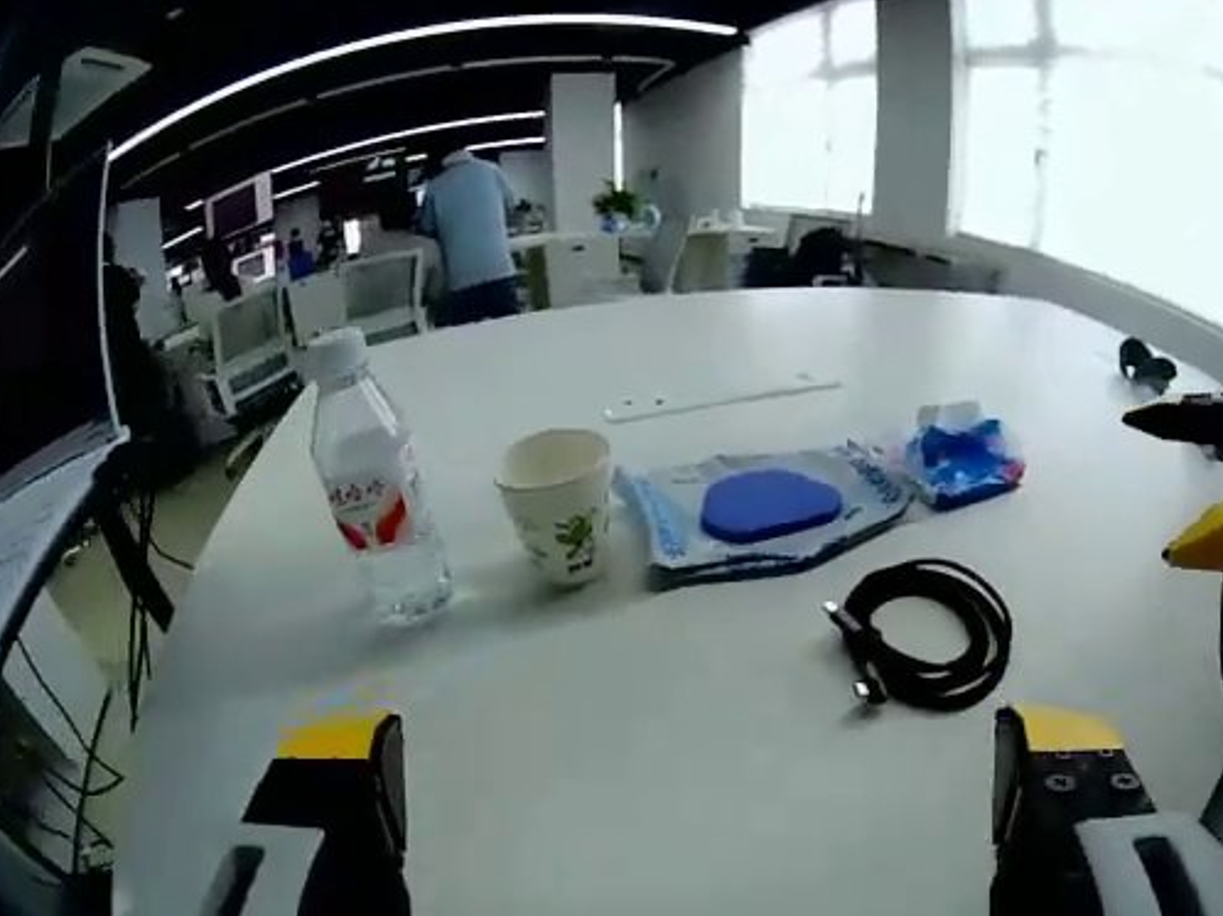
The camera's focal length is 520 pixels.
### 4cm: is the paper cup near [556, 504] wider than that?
Yes.

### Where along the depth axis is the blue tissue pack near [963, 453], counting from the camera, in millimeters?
About 432mm.

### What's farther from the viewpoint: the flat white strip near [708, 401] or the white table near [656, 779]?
The flat white strip.

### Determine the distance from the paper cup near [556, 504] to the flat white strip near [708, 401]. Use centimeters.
About 32.3cm.

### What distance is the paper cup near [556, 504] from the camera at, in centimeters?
About 28.0cm.

